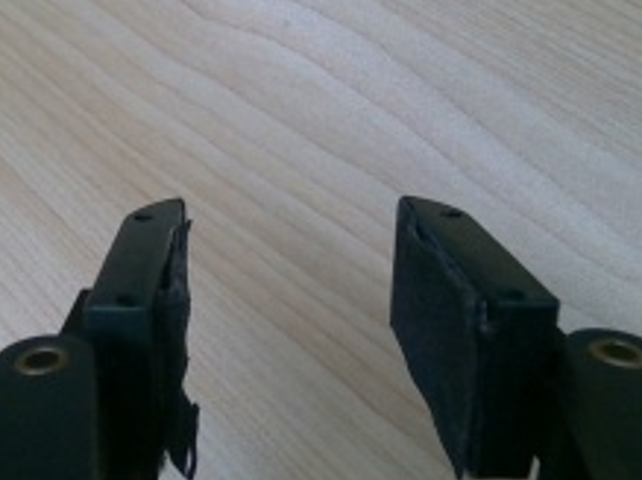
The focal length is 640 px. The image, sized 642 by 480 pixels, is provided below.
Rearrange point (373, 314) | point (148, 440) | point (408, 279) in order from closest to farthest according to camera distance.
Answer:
point (148, 440) → point (408, 279) → point (373, 314)

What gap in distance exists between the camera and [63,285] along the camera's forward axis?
0.525 feet

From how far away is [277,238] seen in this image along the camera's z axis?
161mm

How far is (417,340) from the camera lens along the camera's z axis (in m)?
0.10

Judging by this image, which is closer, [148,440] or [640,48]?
[148,440]

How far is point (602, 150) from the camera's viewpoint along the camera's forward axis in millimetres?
164

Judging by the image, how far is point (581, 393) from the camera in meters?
0.07

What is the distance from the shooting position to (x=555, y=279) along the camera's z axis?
0.16 m

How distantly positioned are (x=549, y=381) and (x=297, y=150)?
0.10 metres

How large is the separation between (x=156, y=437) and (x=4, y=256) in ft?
0.36

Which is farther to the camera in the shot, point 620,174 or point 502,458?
point 620,174

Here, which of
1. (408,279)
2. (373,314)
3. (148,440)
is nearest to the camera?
(148,440)

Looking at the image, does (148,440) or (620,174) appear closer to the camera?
(148,440)

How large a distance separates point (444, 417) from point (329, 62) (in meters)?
0.11

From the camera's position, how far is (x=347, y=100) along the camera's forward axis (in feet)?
0.56

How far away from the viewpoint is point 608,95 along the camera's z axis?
6.59 inches

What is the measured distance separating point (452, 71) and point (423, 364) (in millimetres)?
100

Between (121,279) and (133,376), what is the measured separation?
0.040ft

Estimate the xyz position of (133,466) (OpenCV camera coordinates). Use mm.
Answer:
(-23, 27, 76)

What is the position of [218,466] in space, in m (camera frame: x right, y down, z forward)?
(-0.024, 0.053, 0.149)

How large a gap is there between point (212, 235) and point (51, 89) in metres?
0.07

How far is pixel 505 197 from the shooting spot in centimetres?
16.2

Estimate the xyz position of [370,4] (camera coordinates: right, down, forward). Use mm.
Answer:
(13, -66, 176)
